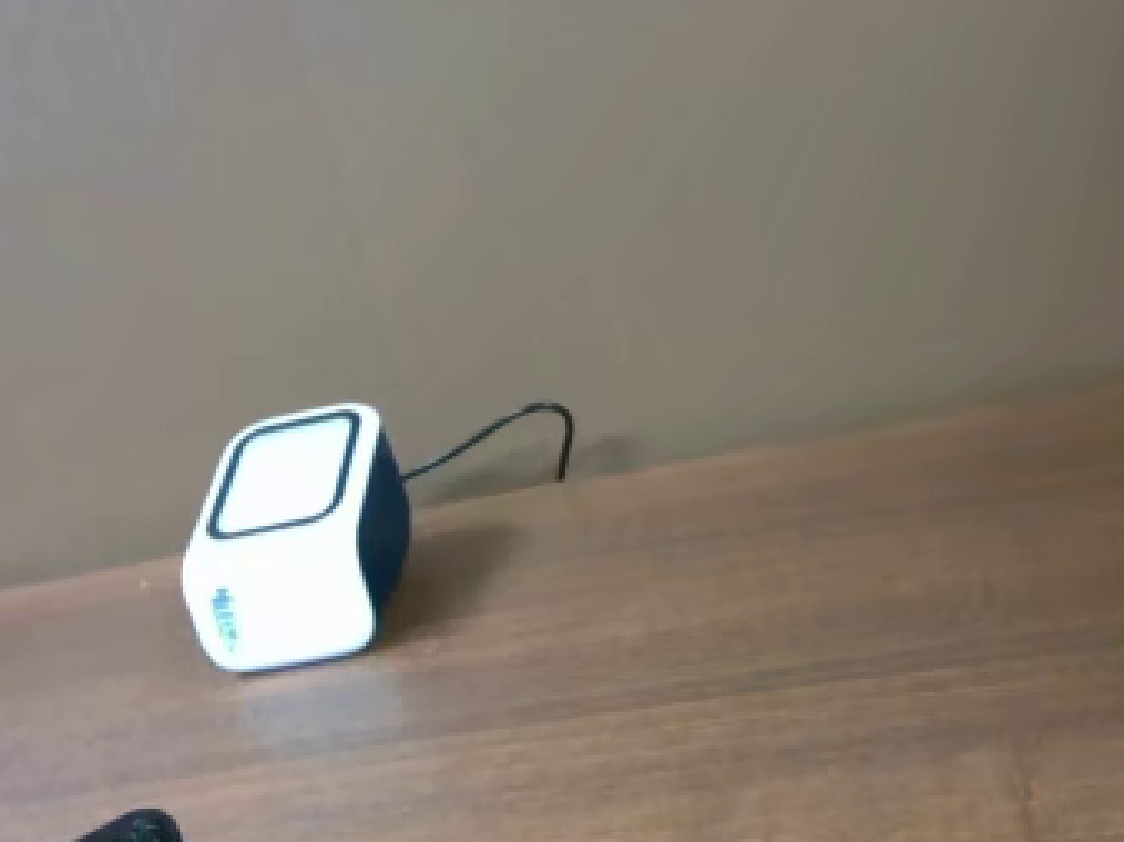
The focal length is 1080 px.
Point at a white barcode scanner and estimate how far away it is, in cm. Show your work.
Pixel: (304, 524)
Opposite edges: (187, 558), (406, 518)
Apparent span = sqrt((406 - 187)**2 + (558 - 518)**2) = 223 px
Actual span ~ 10.7 cm
Distance from the camera = focal length * actual span / apparent span = 1080 * 10.7 / 223 = 51.8 cm
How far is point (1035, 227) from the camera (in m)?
0.60
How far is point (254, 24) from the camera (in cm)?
56.3
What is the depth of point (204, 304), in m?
0.63
